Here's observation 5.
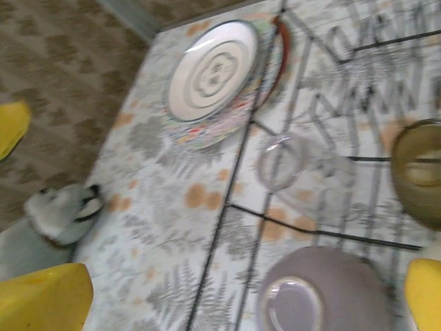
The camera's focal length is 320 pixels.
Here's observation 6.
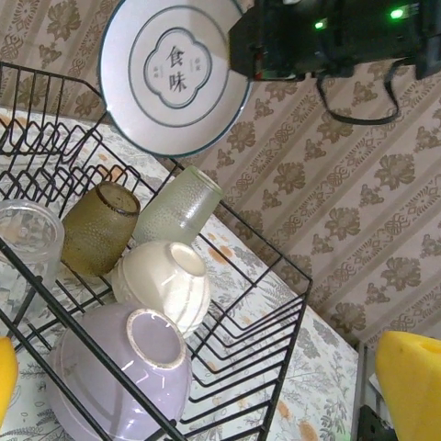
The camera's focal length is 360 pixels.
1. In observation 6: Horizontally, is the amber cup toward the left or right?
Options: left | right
left
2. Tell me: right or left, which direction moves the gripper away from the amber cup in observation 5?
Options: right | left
left
